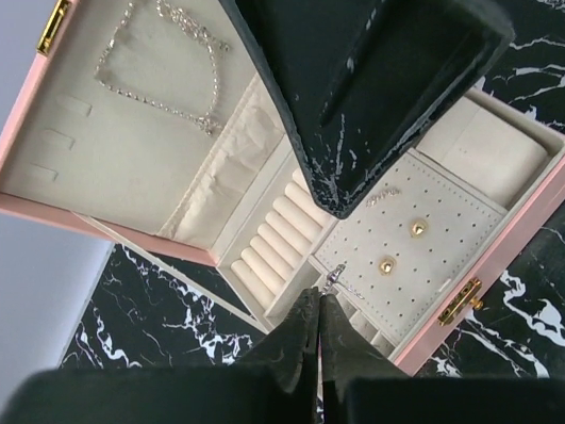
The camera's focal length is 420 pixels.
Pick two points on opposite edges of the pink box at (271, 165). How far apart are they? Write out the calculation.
True size ≈ 31.9 cm
Edges: (33, 61), (505, 269)
Size in the image = √((505 - 33)² + (269 - 61)²) = 516 px
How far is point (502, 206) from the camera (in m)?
0.252
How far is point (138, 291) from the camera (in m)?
0.545
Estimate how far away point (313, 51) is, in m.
0.107
